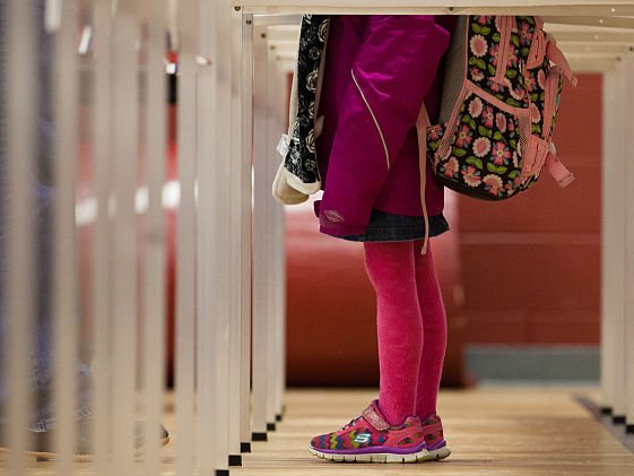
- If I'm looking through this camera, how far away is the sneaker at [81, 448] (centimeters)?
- 308 centimetres.
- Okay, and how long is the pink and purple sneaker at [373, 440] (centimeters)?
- 19 centimetres.
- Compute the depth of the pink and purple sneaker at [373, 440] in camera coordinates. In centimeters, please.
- 309 centimetres.
